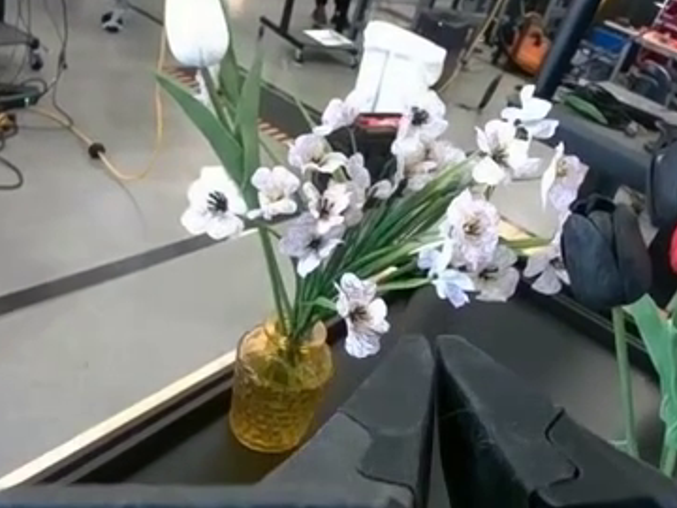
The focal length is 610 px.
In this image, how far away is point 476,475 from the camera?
0.248ft

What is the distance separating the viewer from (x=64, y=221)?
7.014 feet

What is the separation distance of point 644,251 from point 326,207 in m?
0.151

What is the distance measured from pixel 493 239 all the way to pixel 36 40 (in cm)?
346.2

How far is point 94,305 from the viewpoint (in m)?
1.820

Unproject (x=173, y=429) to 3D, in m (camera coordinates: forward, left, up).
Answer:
(0.455, 0.120, -0.129)

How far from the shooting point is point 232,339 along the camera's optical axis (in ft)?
6.020

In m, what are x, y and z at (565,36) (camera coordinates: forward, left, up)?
(1.081, -0.414, 0.396)

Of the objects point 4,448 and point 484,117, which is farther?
point 484,117

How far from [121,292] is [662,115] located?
5.072ft

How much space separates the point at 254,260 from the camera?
7.336 feet

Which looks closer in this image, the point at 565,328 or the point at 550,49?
the point at 565,328

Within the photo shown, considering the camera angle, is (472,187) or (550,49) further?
(550,49)

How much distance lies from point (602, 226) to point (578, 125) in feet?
2.974

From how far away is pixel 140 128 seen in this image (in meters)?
2.895

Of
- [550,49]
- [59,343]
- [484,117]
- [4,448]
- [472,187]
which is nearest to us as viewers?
[472,187]

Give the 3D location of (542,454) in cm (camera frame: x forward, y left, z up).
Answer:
(6.3, -2.2, -2.1)

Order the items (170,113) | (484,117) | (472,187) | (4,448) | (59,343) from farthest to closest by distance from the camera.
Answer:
(484,117) > (170,113) > (59,343) > (4,448) > (472,187)

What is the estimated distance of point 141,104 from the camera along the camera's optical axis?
3129 millimetres

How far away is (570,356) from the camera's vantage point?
68.5 cm

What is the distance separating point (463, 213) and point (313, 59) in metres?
4.557

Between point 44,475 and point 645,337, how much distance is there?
14.20 inches

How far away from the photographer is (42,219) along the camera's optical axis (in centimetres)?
211.2
